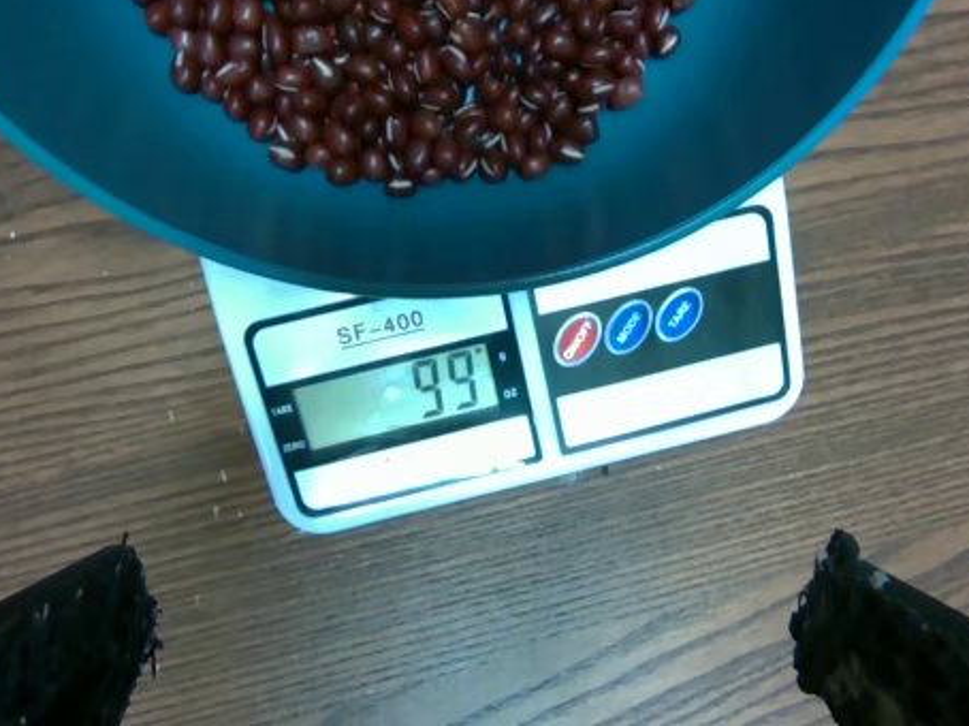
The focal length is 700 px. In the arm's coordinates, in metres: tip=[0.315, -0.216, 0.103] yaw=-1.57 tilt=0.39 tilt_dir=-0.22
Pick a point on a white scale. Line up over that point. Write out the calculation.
White scale: pixel (430, 402)
Where the gripper would land: (456, 441)
Error right in the image ≈ -0.007 m
Error up in the image ≈ 0.011 m
Image right, in the arm's axes = (cos(yaw), sin(yaw)) = (cos(-1.57), sin(-1.57)) = (0.001, -1.000)
Image up, in the arm's axes = (-sin(yaw), cos(yaw)) = (1.000, 0.001)
Move = error right · image right + error up · image up = -0.007 · (0.001, -1.000) + 0.011 · (1.000, 0.001) = (0.011, 0.007) m
Target = tip + move = (0.315, -0.216) + (0.011, 0.007) = (0.326, -0.209) m
Distance to move = √(0.011² + 0.007²) = 0.013 m
Lined up to begin with (within 0.02 m)? 0.013 < 0.02, so yes
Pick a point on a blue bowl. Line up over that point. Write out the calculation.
Blue bowl: pixel (26, 28)
Where the gripper would land: (456, 441)
Error right in the image ≈ -0.073 m
Error up in the image ≈ 0.082 m
Image right, in the arm's axes = (cos(yaw), sin(yaw)) = (cos(-1.57), sin(-1.57)) = (0.001, -1.000)
Image up, in the arm's axes = (-sin(yaw), cos(yaw)) = (1.000, 0.001)
Move = error right · image right + error up · image up = -0.073 · (0.001, -1.000) + 0.082 · (1.000, 0.001) = (0.082, 0.073) m
Target = tip + move = (0.315, -0.216) + (0.082, 0.073) = (0.397, -0.143) m
Distance to move = √(0.082² + 0.073²) = 0.110 m
Lined up to begin with (within 0.02 m)? 0.110 ≥ 0.02, so no
